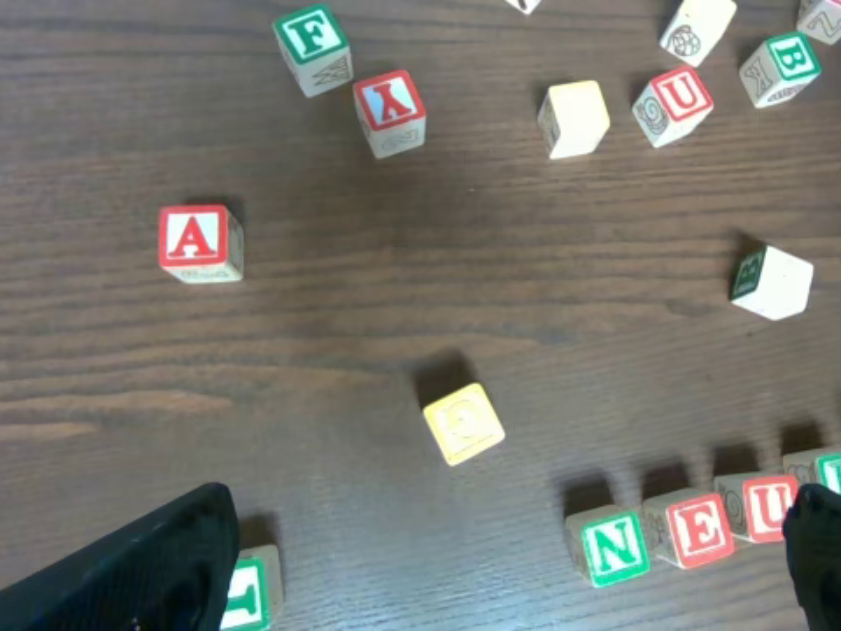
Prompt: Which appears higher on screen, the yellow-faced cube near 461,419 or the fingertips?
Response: The yellow-faced cube near 461,419.

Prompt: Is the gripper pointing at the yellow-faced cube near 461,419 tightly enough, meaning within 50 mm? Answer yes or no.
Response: No.

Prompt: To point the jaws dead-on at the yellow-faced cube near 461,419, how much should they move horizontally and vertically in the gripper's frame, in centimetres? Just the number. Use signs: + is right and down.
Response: [-2.1, +9.1]

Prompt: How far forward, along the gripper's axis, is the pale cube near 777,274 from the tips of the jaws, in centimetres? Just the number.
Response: 22.2

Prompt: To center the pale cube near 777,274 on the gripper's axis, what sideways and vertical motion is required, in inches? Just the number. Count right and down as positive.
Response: [+5.9, +1.8]

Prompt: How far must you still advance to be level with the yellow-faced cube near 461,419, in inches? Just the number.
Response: 5.9

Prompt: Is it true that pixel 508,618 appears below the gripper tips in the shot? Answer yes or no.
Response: Yes.

